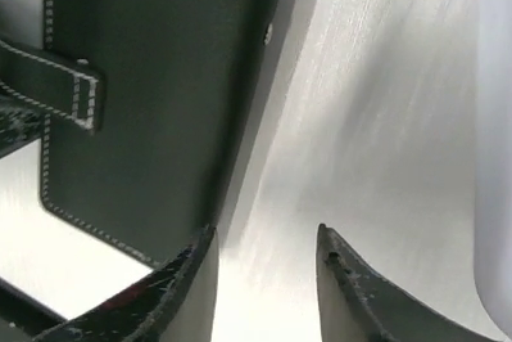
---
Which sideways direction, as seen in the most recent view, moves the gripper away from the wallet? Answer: right
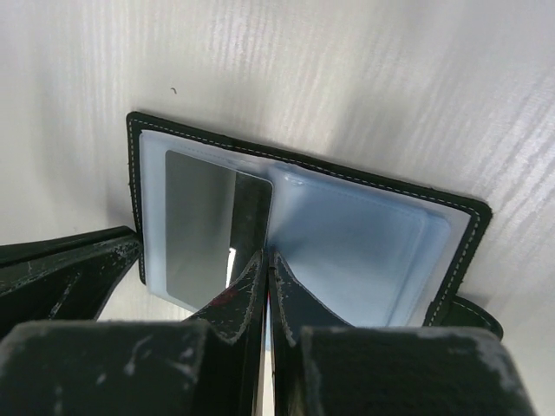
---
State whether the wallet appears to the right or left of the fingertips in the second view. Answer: right
